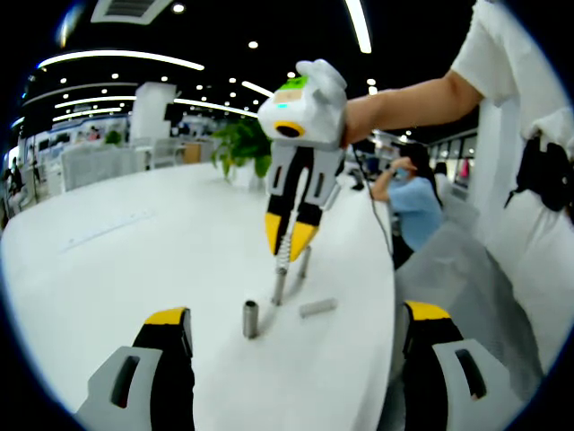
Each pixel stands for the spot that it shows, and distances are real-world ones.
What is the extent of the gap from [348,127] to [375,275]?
0.920ft

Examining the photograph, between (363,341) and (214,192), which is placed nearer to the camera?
(363,341)

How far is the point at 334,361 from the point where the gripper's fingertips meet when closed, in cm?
12.3

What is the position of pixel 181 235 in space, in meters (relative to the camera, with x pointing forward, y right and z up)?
(0.349, -0.233, -0.033)

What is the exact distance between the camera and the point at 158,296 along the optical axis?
0.198 meters

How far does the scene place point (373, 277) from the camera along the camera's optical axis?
0.336 meters

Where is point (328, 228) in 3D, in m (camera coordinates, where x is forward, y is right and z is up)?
(0.519, 0.097, -0.024)

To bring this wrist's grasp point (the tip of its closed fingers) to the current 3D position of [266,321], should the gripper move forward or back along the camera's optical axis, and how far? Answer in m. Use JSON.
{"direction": "forward", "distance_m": 0.099}

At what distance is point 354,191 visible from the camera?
42.57 inches

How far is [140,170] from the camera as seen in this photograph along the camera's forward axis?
79.92 inches

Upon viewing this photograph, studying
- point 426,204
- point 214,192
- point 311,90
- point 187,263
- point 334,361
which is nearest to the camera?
point 311,90

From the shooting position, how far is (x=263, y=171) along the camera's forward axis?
682 millimetres

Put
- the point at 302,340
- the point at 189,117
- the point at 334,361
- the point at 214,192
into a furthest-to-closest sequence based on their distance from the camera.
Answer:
the point at 189,117
the point at 214,192
the point at 302,340
the point at 334,361

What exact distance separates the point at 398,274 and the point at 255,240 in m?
0.317

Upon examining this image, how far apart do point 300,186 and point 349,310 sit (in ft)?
2.475

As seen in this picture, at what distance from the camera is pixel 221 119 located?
5376 mm

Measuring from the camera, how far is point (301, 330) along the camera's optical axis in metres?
0.208

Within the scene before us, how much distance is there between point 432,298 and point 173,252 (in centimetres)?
45.3

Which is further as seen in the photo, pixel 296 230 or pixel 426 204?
pixel 426 204

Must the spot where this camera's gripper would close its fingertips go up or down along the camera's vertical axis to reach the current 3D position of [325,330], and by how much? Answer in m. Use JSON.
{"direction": "down", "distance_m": 0.083}

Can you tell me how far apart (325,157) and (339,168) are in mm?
19

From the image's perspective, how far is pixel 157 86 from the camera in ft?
11.108

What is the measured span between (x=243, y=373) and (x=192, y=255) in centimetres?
22.5

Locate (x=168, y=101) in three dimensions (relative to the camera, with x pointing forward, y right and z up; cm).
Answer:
(388.0, -368.1, 348.9)

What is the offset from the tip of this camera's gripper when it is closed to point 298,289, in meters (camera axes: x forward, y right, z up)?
(0.164, 0.004, -0.049)

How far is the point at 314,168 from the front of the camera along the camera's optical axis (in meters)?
0.194

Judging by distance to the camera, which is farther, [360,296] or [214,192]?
[214,192]
